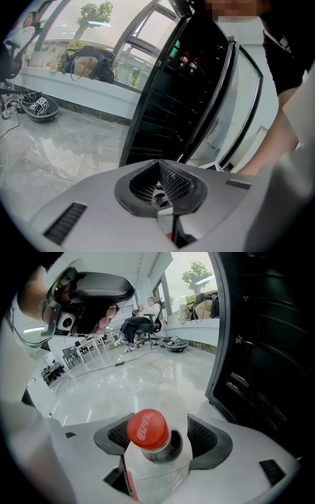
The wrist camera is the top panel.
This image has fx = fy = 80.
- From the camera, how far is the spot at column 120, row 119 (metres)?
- The spot at column 120, row 119 sits about 0.803 metres away.
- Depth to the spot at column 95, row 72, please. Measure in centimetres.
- Roughly 53.6 centimetres.
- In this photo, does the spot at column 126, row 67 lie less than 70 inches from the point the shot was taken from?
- Yep
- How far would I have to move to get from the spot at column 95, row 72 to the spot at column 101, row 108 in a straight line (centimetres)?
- Somewhere around 37.4 centimetres.
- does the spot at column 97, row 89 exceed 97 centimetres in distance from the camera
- Nope
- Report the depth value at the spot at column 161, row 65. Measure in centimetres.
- Approximately 21.0 centimetres.
